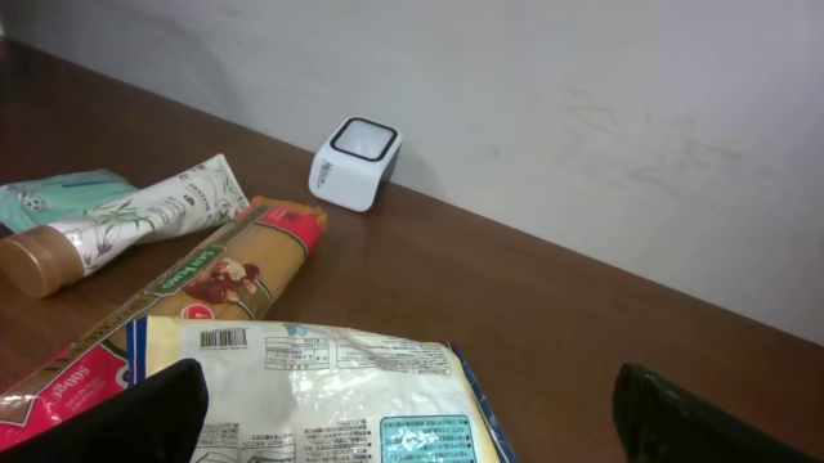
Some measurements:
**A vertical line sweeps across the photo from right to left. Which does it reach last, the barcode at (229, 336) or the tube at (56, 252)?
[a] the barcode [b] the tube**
[b]

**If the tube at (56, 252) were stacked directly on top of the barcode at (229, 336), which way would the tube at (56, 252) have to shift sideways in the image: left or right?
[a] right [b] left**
[a]

